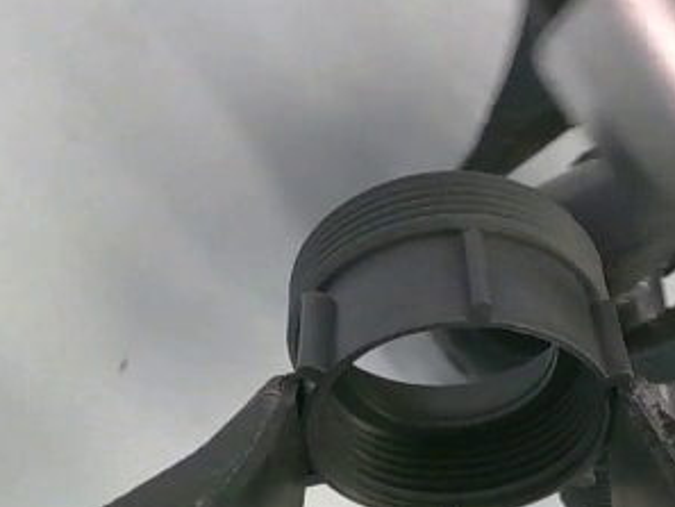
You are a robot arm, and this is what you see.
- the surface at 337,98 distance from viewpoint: 35.1 cm
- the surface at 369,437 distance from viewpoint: 15.7 cm
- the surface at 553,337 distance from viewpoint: 13.1 cm
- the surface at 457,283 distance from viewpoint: 13.2 cm
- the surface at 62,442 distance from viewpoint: 28.8 cm
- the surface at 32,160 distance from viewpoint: 30.6 cm
